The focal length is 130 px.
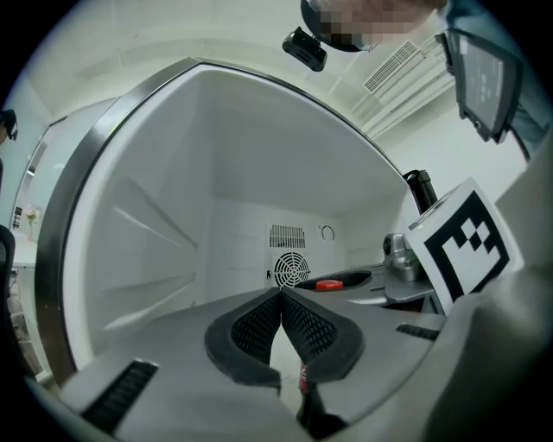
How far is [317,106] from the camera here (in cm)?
9.6

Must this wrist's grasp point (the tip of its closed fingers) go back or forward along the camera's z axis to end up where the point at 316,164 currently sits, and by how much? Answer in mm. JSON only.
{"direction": "forward", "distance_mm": 57}

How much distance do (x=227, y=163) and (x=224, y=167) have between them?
0.010m

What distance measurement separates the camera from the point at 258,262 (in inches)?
9.54

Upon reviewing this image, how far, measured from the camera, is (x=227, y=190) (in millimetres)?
216

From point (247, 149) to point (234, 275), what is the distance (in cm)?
20.2

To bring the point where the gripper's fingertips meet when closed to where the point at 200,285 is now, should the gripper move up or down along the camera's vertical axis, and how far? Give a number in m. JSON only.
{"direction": "down", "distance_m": 0.052}

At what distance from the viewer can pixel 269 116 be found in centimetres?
10.4

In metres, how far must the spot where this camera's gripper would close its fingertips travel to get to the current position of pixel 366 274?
0.095

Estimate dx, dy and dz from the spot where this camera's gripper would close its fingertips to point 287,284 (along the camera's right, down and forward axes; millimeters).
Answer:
(11, 73, 135)

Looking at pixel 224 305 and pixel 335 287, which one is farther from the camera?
pixel 335 287

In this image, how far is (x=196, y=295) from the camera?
6.57 inches

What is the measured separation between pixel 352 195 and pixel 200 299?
0.336 metres

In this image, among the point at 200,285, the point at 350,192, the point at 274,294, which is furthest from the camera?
the point at 350,192

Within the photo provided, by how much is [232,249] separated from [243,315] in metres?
0.176

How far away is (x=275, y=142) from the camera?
133mm

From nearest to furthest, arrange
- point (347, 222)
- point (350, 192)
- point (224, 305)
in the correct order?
point (224, 305)
point (350, 192)
point (347, 222)

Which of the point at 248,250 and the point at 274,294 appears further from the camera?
the point at 248,250

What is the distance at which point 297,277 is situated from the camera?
0.852ft

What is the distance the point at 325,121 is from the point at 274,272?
9.81 inches

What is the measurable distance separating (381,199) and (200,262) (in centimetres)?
37.9

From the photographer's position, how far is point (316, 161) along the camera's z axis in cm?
16.0

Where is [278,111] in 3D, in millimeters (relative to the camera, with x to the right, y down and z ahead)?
(1, -101, 99)

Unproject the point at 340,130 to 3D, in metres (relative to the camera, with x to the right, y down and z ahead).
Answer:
(0.067, -0.098, 0.116)

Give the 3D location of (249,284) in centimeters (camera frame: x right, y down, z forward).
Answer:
(-5.2, 11.6, 22.3)

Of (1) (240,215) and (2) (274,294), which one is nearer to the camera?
(2) (274,294)

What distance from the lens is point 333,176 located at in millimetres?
190
